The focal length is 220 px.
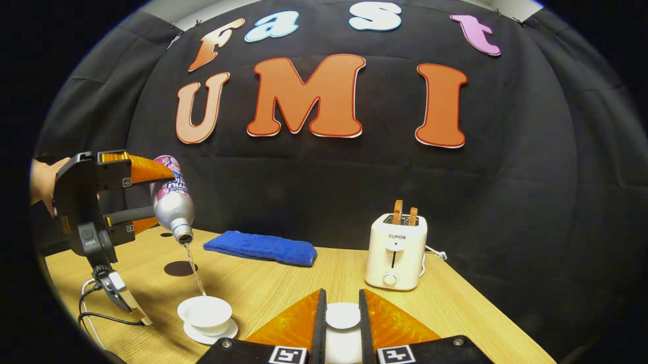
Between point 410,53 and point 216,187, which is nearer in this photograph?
point 410,53

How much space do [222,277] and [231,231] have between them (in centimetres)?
34.2

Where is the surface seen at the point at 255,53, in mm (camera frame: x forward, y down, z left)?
(673, -594, 283)

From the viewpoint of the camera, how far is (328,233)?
2.226ft

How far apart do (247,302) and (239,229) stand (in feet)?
1.472

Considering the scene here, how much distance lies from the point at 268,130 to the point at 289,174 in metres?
0.185

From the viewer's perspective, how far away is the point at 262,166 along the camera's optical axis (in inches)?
27.42

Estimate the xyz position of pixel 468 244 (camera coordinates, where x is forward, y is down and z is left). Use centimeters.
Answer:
(55.0, 22.5, -47.3)

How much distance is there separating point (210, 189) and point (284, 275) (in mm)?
509

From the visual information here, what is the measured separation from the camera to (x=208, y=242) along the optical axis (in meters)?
0.612

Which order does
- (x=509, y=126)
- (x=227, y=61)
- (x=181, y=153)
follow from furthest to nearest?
(x=181, y=153) > (x=227, y=61) > (x=509, y=126)

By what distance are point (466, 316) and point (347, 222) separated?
471 mm

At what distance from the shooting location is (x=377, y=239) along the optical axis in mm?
417

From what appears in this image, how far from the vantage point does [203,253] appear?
1.840 ft

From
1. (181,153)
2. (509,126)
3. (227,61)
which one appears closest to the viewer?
(509,126)

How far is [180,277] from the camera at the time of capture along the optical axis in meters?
0.385

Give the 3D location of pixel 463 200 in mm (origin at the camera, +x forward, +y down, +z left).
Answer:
(545, 57, -426)

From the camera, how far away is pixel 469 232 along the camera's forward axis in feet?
1.794

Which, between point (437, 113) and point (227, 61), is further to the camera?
point (227, 61)

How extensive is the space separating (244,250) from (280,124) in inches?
18.44

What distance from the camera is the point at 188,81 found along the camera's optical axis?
0.779 meters

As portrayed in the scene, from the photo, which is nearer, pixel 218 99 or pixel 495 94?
pixel 495 94

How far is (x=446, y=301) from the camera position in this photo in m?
0.315
